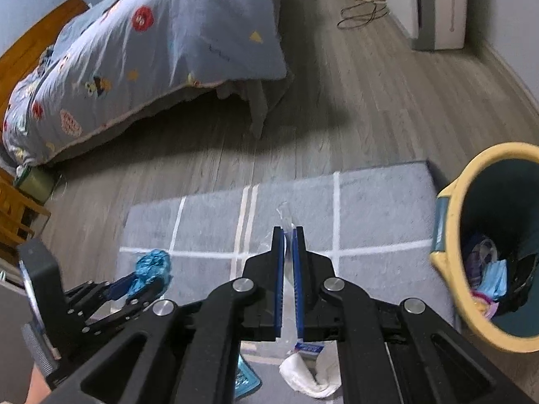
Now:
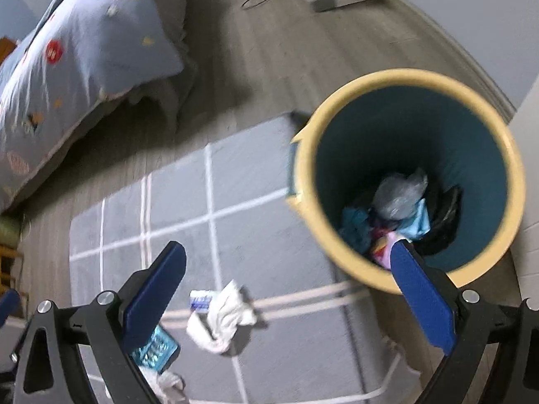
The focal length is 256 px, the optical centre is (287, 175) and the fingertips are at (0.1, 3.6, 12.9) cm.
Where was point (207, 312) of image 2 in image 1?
[315, 356]
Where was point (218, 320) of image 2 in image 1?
[330, 367]
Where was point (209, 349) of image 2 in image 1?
[307, 392]
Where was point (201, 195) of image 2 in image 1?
[325, 226]
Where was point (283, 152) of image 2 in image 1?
[424, 201]
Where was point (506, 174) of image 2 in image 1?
out of view
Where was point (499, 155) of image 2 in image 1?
out of view
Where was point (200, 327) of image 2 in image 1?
[300, 368]
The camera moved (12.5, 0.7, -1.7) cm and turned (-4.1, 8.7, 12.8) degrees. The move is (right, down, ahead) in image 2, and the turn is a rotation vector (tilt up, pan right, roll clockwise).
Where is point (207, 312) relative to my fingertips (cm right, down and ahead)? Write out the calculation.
Same point in image 1: (315, 356)
Lens distortion: too large to triangulate
Estimated depth ≈ 25.1 cm
Right of the camera ≈ -9.2 cm
Down from the camera ≈ 15.7 cm
From the fingertips = (right, down, depth) - fingertips = (-9.2, 15.7, 25.1) - (0.1, 3.6, 12.9) = (-9.3, 12.1, 12.2) cm
Would the fingertips close on that exact spot? no
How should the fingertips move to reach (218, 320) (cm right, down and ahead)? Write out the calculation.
Same point in image 1: (330, 367)
Lens distortion: too large to triangulate
Estimated depth ≈ 23.3 cm
Right of the camera ≈ -7.4 cm
Down from the camera ≈ 15.5 cm
From the fingertips = (right, down, depth) - fingertips = (-7.4, 15.5, 23.3) - (0.1, 3.6, 12.9) = (-7.5, 11.9, 10.4) cm
Would the fingertips close on that exact spot? no
